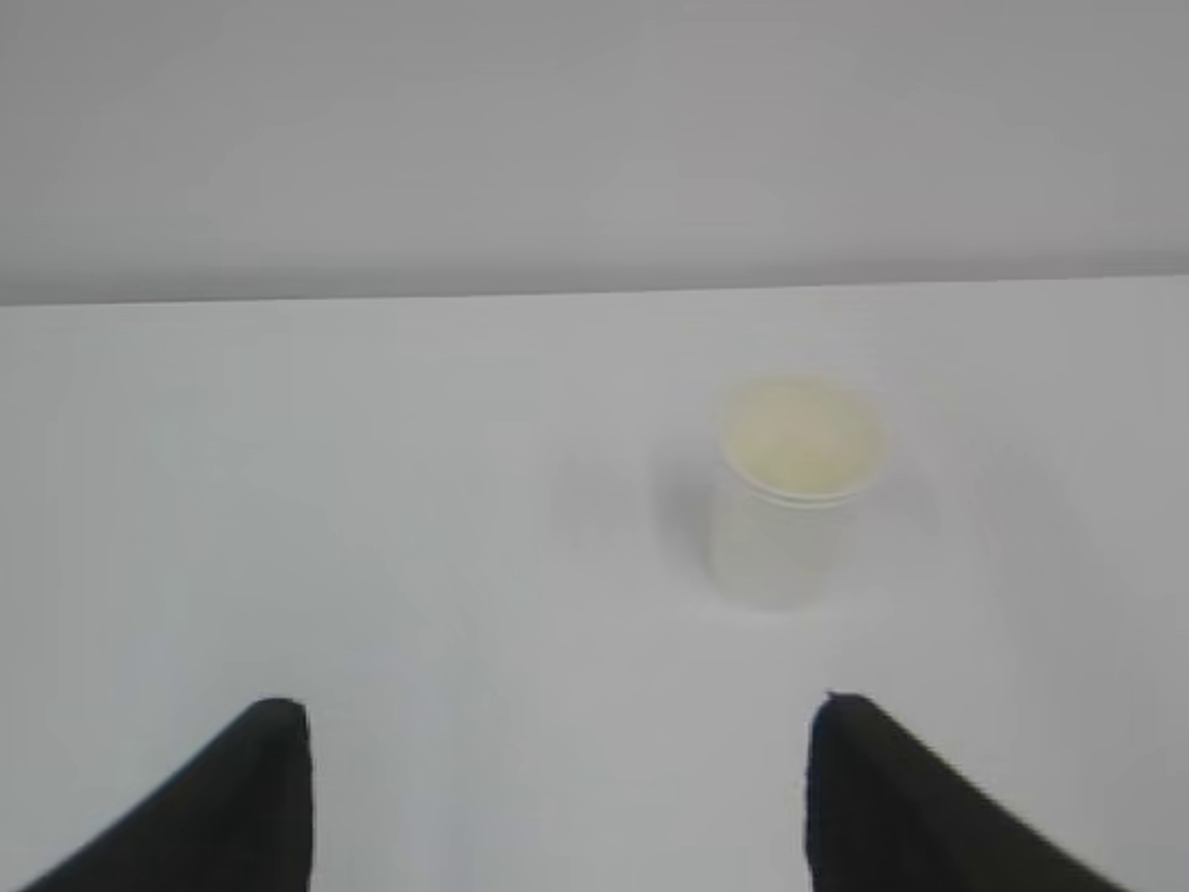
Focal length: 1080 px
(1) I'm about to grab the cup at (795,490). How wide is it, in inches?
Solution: 2.1
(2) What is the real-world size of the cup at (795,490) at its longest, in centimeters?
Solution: 10.0
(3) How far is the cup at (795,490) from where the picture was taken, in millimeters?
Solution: 441
